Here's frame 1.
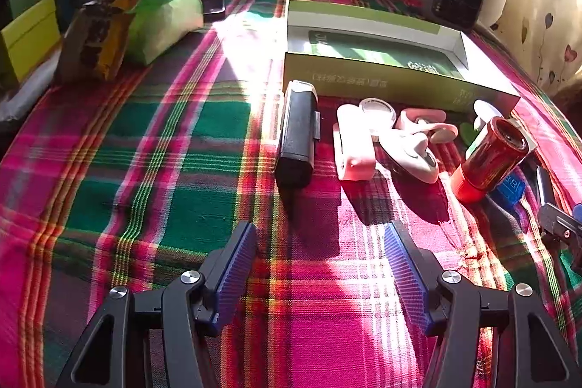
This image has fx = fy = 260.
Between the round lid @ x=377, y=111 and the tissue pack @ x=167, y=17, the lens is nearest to the round lid.
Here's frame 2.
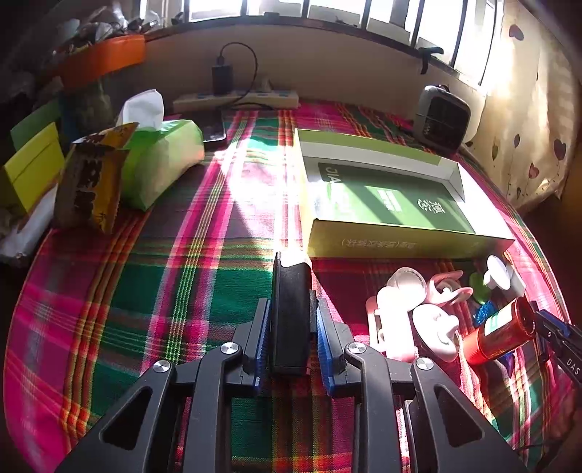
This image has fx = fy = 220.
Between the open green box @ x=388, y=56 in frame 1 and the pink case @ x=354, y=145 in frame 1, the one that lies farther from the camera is the open green box.
